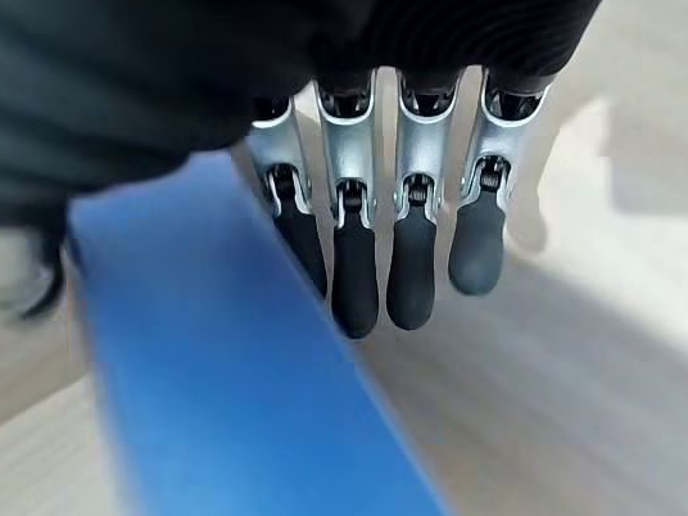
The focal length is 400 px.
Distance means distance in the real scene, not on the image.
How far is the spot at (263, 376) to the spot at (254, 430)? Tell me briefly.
~1.2 centimeters
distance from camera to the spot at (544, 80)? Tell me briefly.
Roughly 9.6 centimeters from the viewpoint.
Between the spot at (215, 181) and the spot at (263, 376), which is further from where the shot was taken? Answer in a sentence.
The spot at (215, 181) sits farther back.
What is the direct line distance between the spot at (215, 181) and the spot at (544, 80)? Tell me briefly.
Estimated: 9.0 centimeters.
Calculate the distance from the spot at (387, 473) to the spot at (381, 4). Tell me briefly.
Approximately 9.1 centimeters.
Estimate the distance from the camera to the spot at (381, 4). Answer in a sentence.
I'd say 6.2 centimeters.
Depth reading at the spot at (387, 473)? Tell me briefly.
Close to 9.0 centimeters.
